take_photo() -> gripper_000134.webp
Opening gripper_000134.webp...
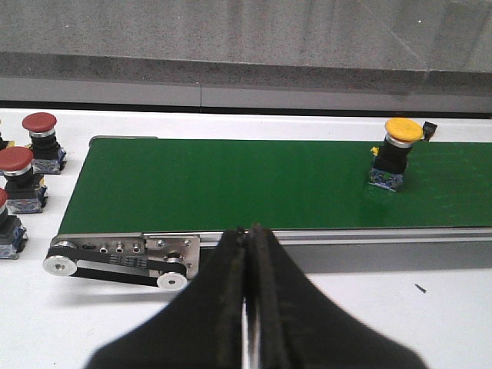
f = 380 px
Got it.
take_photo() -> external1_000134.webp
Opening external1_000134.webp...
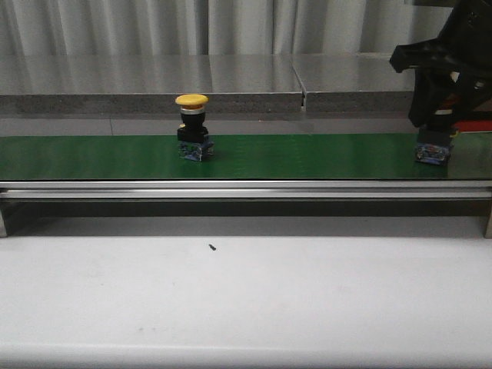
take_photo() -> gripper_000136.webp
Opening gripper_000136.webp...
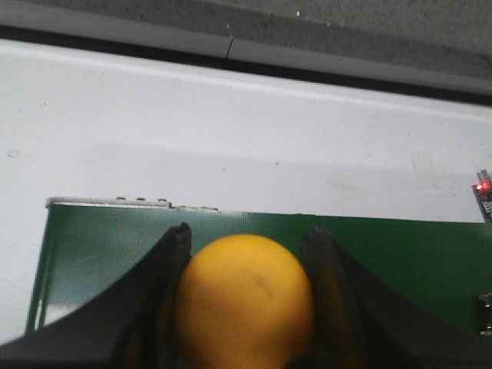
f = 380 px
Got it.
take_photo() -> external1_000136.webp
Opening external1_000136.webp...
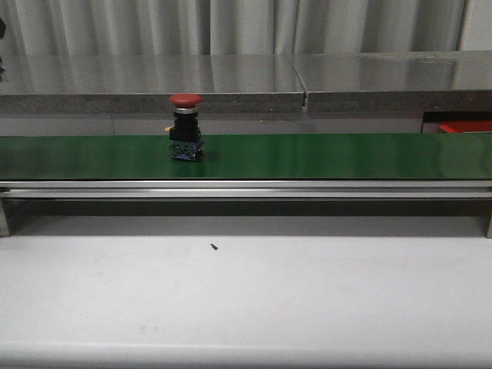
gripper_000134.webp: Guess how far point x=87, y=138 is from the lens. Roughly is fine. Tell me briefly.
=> Close to 57 centimetres.
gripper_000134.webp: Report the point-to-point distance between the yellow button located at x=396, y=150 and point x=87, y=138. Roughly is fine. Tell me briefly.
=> Roughly 43 centimetres in a straight line.
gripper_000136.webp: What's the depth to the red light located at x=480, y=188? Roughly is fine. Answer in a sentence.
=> Its depth is about 43 centimetres.
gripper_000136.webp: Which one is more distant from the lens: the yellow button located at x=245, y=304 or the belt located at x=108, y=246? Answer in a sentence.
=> The belt lies farther out.
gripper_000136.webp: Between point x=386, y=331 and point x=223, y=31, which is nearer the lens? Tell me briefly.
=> Point x=386, y=331, I think.
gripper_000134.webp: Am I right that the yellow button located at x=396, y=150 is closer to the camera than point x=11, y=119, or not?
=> yep
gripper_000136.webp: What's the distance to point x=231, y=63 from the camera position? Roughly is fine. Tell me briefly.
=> Around 42 centimetres.
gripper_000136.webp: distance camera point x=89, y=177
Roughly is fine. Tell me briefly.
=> Estimated at 33 centimetres.
